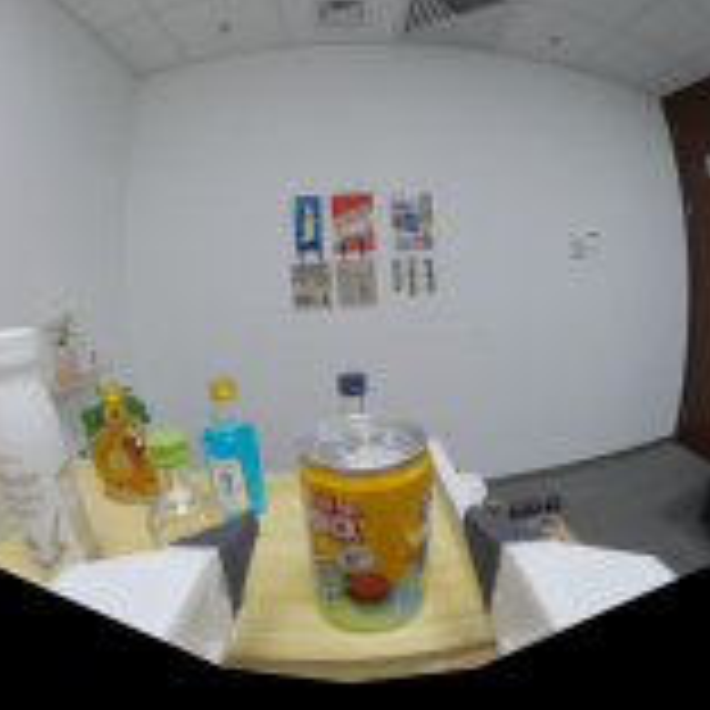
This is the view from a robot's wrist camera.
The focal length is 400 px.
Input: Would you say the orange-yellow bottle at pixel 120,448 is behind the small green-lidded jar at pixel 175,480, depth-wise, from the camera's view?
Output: Yes.
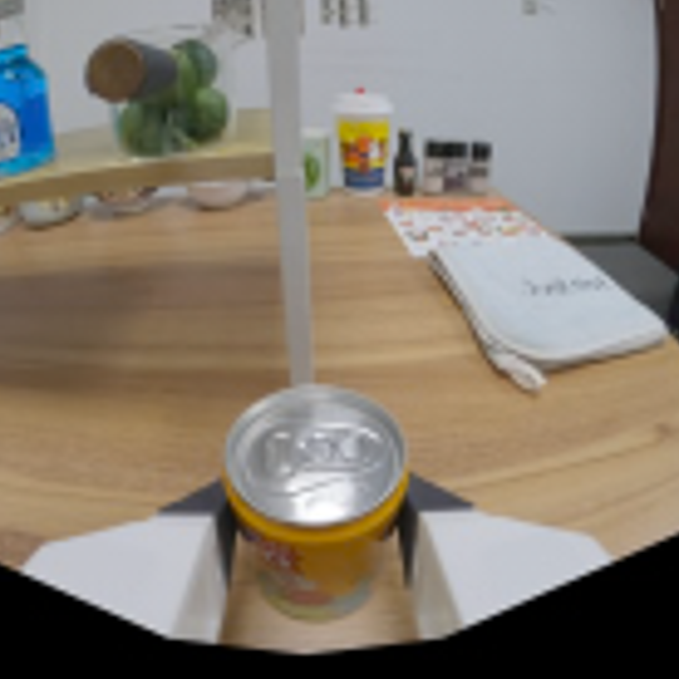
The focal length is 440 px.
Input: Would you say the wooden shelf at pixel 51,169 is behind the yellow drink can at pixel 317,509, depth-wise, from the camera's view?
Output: Yes.
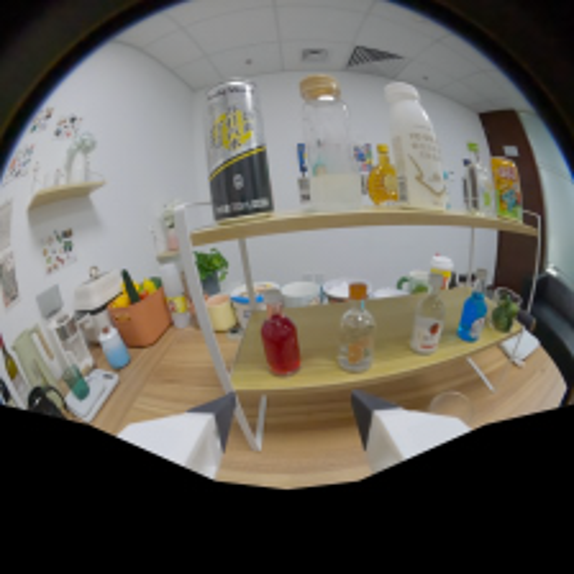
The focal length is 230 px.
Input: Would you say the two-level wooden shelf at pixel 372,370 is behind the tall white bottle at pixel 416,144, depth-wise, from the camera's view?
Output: Yes.
